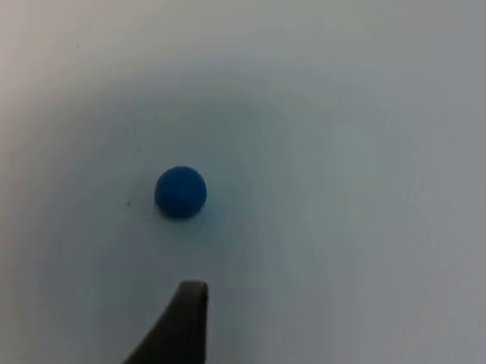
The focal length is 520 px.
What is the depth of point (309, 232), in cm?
45.6
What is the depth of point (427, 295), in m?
0.426
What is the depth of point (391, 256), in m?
0.443
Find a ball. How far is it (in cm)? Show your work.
Location: (182, 190)
Edges: (154, 193), (207, 193)
Span in pixels = 207 - 154 = 53 px
Real span: about 4.4 cm
Depth = focal length * real span / span in pixels = 520 * 4.4 / 53 = 43.2 cm
